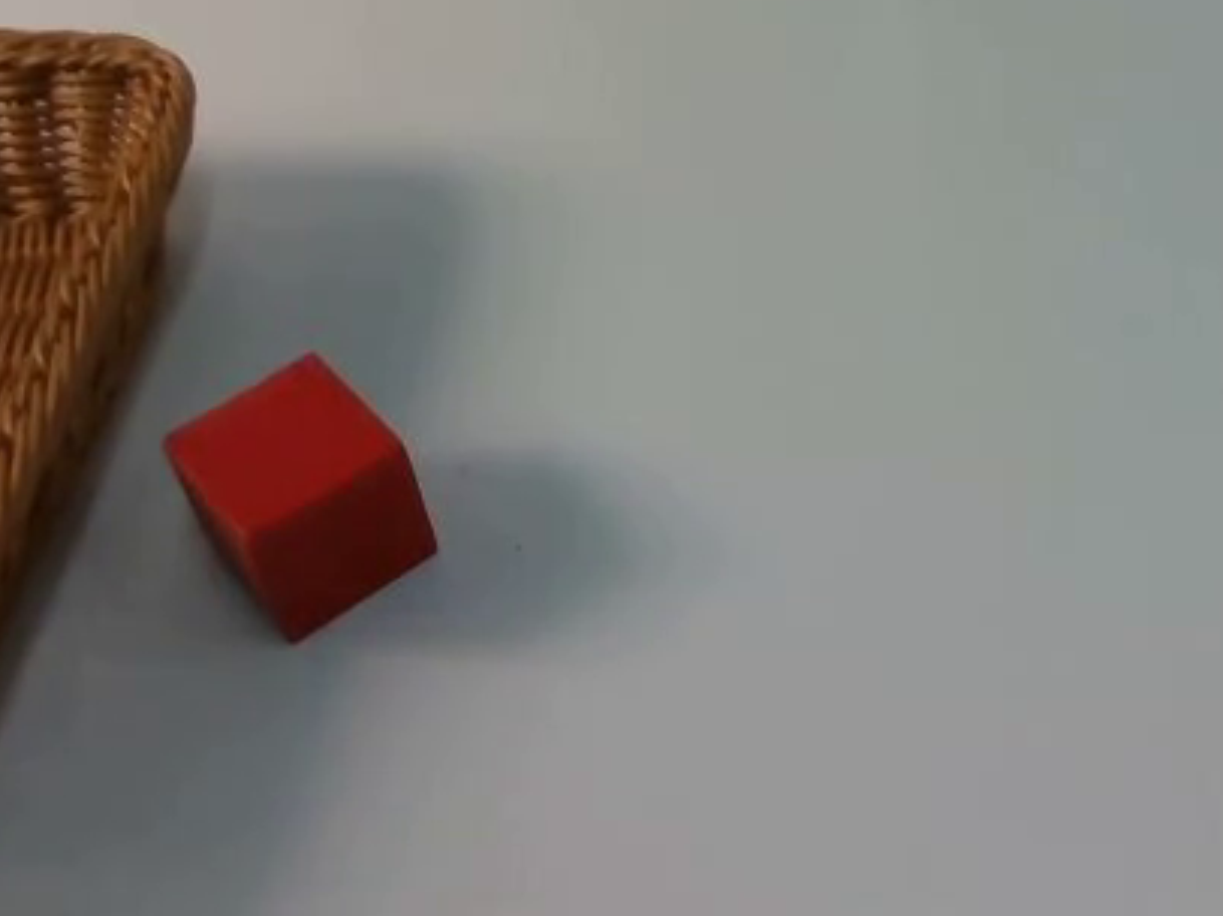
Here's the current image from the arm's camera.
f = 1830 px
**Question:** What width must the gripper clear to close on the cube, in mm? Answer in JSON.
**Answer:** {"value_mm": 57}

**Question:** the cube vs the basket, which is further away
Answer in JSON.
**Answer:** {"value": "basket"}

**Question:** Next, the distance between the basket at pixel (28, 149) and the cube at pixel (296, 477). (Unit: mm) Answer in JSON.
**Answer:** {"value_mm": 213}

